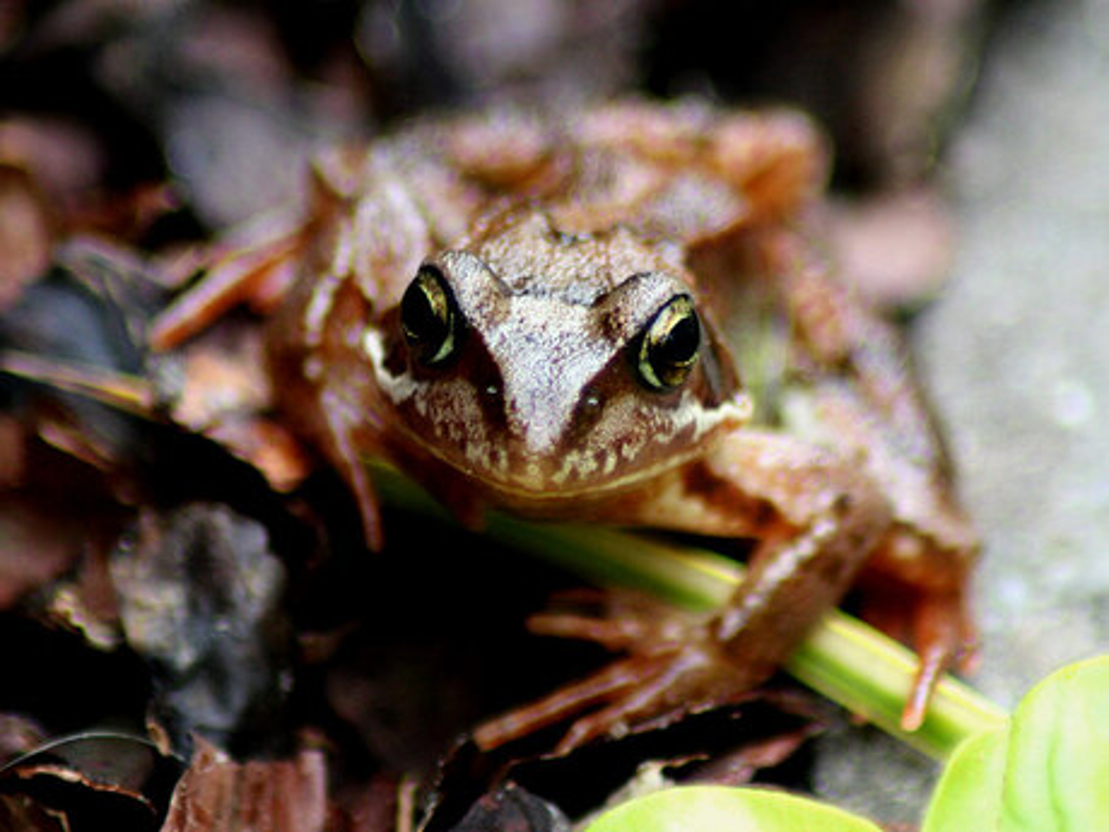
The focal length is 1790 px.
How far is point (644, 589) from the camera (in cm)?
9.1
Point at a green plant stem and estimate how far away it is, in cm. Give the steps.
Location: (710, 584)
Edges: (377, 469), (994, 724)
Apparent span = sqrt((994 - 377)**2 + (724 - 469)**2) = 668 px
Physical span ~ 3.3 cm
Distance from the camera = focal length * physical span / apparent span = 1790 * 3.3 / 668 = 8.8 cm
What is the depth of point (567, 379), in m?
0.080
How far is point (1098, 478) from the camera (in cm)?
10.4
